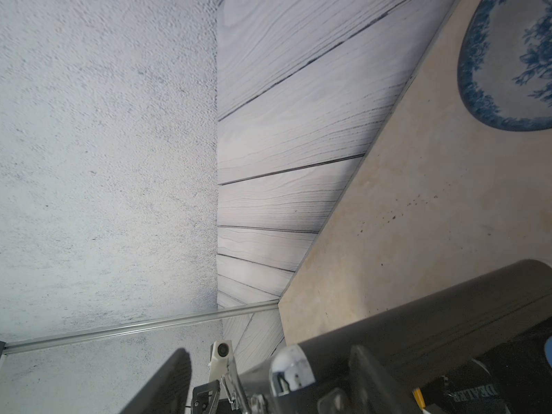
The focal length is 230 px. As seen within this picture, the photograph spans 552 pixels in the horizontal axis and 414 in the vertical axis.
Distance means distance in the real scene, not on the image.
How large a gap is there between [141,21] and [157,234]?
36.6 centimetres

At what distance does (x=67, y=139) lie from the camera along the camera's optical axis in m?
0.306

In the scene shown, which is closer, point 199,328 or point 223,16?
point 223,16

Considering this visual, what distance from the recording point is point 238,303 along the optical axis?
0.884 meters

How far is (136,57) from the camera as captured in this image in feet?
0.849

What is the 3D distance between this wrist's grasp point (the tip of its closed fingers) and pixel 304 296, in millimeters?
622

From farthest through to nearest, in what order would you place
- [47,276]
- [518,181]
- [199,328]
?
[199,328] → [47,276] → [518,181]

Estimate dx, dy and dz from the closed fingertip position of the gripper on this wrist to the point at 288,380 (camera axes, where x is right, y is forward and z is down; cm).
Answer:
(0.6, -0.7, 0.6)

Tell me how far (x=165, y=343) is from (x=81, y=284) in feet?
1.251

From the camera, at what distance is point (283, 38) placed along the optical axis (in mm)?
270

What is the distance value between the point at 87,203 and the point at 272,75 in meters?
0.365

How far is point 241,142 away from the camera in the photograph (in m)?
0.367

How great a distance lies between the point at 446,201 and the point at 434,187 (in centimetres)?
2.1

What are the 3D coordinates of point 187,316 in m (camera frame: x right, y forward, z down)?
(-0.330, 0.833, 0.381)

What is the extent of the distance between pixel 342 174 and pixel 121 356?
880 mm

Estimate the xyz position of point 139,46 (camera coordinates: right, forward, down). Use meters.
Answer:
(-0.146, 0.253, -0.159)

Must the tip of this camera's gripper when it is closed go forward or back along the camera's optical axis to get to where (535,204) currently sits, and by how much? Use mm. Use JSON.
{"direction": "forward", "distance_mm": 104}

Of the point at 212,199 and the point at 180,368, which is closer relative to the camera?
the point at 180,368

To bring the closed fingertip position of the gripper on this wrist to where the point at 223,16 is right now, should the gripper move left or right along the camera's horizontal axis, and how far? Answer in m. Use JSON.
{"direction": "left", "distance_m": 0.053}

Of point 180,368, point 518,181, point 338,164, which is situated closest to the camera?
point 180,368

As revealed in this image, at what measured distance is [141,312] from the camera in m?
0.743

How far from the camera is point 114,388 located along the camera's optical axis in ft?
2.296

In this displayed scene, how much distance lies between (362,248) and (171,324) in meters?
0.745

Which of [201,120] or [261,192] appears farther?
[261,192]

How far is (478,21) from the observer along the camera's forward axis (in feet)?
0.701

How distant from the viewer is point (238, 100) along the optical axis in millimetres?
319

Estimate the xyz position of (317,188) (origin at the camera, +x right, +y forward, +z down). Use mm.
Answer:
(81, 460, -32)
